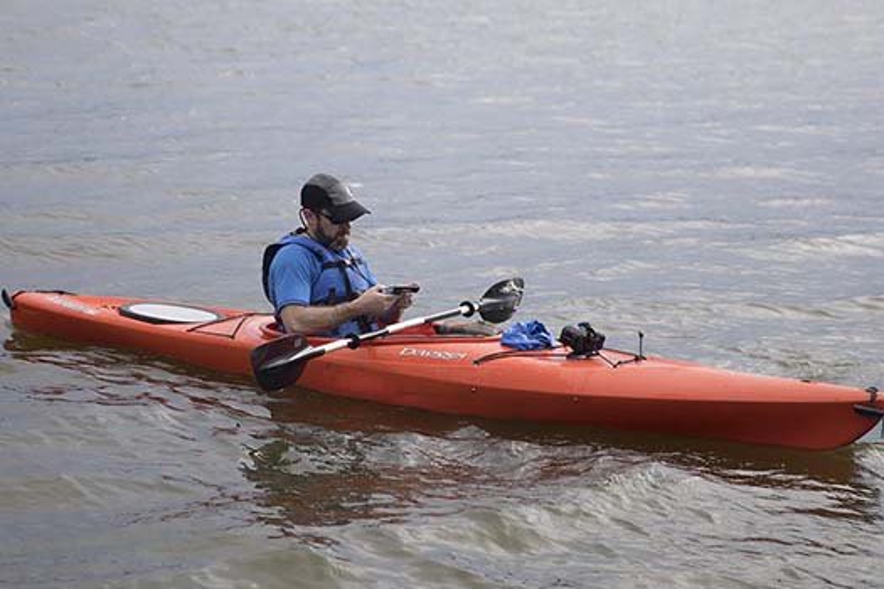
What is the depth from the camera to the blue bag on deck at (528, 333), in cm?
1566.4
